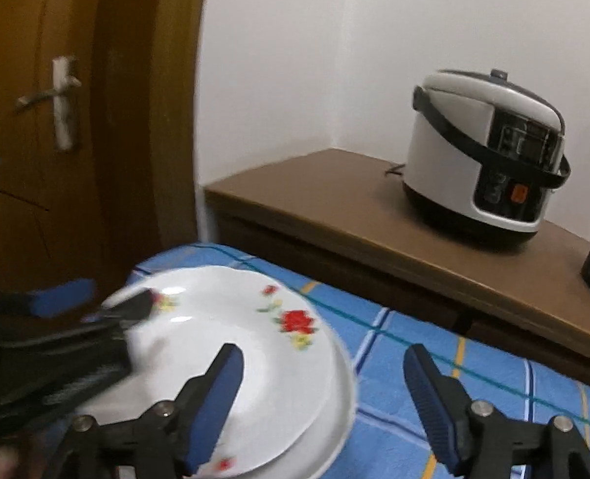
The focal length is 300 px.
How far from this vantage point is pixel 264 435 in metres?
0.14

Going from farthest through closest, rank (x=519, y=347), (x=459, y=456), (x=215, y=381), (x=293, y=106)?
(x=293, y=106) > (x=519, y=347) > (x=215, y=381) > (x=459, y=456)

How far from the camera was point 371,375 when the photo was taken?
20.3 centimetres

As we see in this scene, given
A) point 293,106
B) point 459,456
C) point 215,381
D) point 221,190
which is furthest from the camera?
point 293,106

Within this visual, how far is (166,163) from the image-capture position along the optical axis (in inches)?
13.15

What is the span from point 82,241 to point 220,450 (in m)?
0.48

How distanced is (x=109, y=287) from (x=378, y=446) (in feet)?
1.85

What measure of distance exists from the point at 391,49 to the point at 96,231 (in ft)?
2.28

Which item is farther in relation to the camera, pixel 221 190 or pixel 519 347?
pixel 221 190

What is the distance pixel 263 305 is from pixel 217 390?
0.473 feet

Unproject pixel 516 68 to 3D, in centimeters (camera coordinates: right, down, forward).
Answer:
(42.6, -36.6, 40.5)

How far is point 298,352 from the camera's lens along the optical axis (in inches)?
7.58

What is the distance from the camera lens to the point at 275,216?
0.35 metres

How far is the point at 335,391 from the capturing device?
18.9 cm

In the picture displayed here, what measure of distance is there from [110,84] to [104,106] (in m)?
0.04

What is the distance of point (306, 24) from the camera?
44.6 cm

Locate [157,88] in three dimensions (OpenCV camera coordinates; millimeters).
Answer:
(-157, -173, 283)

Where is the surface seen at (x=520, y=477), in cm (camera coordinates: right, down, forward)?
(15.4, 16.1, 11.1)

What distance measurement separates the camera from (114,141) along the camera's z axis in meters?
0.36

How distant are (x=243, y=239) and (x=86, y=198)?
12.10 inches

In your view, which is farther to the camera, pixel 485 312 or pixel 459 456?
pixel 485 312

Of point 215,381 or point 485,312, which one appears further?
point 485,312

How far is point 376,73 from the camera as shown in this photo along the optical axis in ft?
1.90
